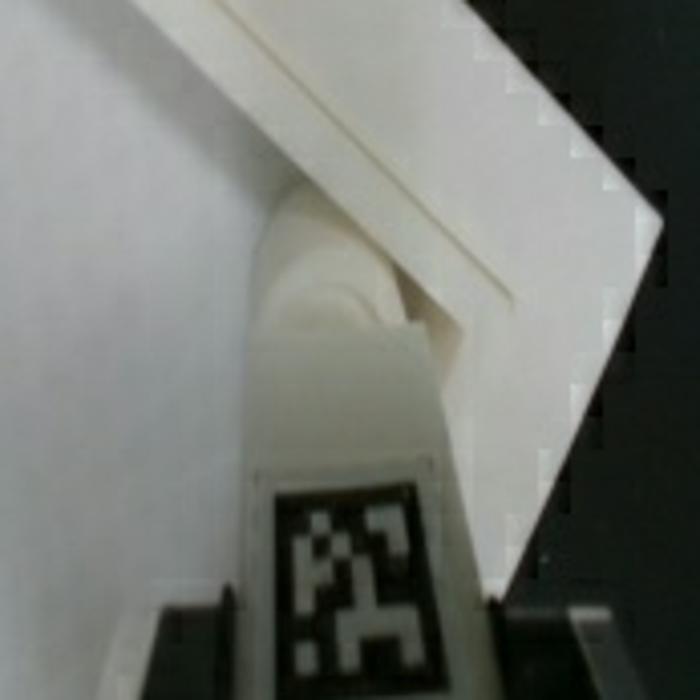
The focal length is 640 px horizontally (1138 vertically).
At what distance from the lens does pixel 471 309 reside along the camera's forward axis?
123mm

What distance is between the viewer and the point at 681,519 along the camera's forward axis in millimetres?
175

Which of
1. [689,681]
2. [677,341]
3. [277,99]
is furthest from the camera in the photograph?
[689,681]

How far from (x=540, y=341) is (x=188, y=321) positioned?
7.7 cm

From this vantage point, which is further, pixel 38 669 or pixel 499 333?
pixel 38 669

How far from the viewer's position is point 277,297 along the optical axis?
12.1 centimetres

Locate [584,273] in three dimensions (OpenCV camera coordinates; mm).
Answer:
(45, -8, 124)

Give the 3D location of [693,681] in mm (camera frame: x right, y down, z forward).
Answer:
(97, 53, 188)

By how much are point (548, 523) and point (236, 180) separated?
0.313 feet

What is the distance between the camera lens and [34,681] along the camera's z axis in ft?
0.543

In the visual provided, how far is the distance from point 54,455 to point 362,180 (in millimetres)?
87

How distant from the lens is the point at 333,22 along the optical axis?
109 mm

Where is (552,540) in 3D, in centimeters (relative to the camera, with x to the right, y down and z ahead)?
(5.3, 2.8, 17.3)

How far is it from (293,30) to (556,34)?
0.064 m

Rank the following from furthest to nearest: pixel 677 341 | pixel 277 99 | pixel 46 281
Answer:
1. pixel 677 341
2. pixel 46 281
3. pixel 277 99

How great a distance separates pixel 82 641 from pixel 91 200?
0.220ft

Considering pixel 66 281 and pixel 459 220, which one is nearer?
pixel 459 220

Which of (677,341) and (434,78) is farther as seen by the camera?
(677,341)

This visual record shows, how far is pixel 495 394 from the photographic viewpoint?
128 millimetres

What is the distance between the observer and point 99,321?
14.5 centimetres

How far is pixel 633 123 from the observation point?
14.8 cm

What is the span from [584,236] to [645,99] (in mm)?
39

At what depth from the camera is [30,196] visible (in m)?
0.137
